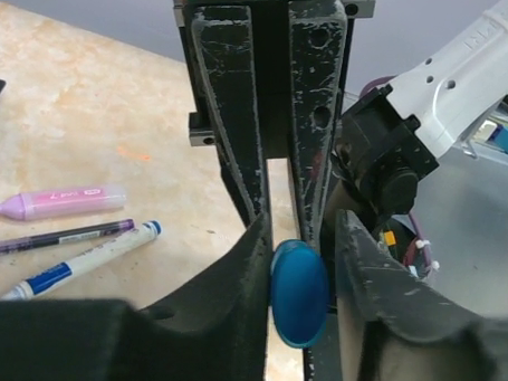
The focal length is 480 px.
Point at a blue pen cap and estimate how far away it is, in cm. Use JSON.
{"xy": [297, 279], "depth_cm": 12.3}
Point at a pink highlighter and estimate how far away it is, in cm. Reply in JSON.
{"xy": [34, 205], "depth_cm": 36.6}
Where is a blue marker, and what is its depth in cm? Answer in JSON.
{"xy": [103, 254], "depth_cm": 35.9}
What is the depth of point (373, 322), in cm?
8.0
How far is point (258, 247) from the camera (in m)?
0.113
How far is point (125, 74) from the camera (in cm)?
56.9
